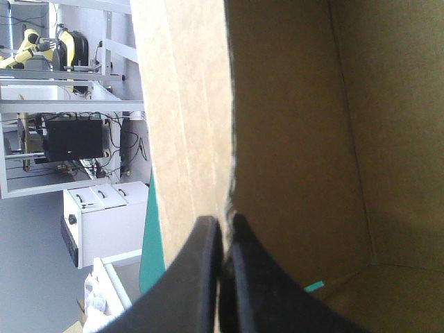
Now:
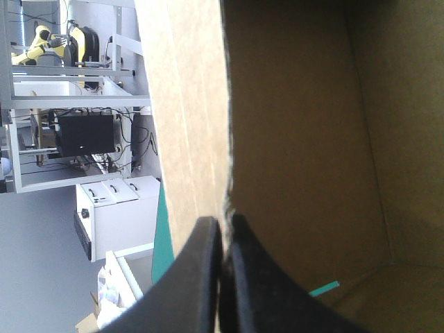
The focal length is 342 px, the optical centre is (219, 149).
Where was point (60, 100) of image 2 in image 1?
[48, 104]
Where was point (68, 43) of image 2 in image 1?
[57, 47]
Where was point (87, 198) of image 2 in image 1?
[74, 204]
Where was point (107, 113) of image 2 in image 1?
[96, 118]
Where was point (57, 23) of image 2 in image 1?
[46, 27]
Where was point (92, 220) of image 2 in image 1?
[79, 226]
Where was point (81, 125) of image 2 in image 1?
[69, 129]
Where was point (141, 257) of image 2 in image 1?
[129, 264]
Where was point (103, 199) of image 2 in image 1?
[91, 205]
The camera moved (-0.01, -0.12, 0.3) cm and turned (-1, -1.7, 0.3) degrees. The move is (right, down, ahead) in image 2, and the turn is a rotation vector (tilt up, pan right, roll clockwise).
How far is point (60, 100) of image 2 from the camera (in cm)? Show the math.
Match in image 1: (48, 104)
Lens distortion: small
With the camera's turn undone = (48, 104) rotated by (1, 1.7, -0.3) degrees = (60, 99)
Parallax in y = 99 - 100 = -1 px, too small to triangulate
Depth by eye ≈ 219.2 cm
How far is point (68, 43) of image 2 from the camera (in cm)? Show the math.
Match in image 1: (57, 47)
Lens distortion: small
With the camera's turn undone = (57, 47) rotated by (1, 1.7, -0.3) degrees = (68, 43)
Parallax in x = 68 - 68 = 0 px, too small to triangulate
Depth by eye ≈ 518.7 cm
